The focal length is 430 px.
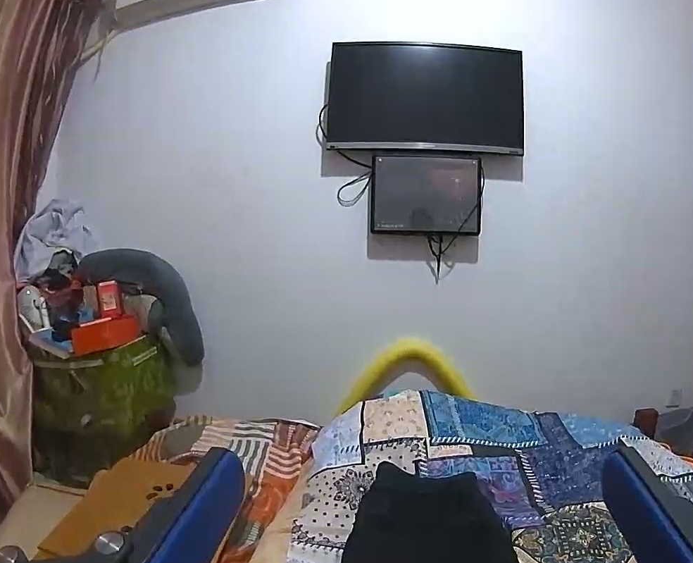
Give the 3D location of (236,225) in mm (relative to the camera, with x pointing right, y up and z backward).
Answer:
(-430, 219, -1632)

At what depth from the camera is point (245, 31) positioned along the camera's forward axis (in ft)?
5.075

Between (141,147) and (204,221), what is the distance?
0.468m

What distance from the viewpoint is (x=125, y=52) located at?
5.283ft

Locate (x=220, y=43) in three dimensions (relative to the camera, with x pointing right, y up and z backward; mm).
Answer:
(-564, 996, -1564)

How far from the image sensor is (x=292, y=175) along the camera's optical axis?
62.71 inches

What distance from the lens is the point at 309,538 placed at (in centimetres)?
56.8

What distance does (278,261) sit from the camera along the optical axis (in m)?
1.631

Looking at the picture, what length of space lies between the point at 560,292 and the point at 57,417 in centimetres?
199.1

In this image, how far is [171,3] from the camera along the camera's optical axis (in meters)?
1.493

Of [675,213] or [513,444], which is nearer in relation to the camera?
[513,444]

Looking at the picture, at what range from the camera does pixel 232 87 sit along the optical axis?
5.175 feet

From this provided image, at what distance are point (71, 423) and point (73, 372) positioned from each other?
0.698ft

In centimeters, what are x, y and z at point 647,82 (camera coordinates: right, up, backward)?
(122.7, 91.5, -137.7)

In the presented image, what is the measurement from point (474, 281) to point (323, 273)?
56.6 centimetres

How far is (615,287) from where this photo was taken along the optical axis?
4.936 ft

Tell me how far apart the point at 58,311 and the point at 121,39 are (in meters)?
1.247

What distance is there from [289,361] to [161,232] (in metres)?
0.752

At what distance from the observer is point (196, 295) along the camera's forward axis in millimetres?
1672

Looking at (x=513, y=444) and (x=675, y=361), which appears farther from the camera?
(x=675, y=361)
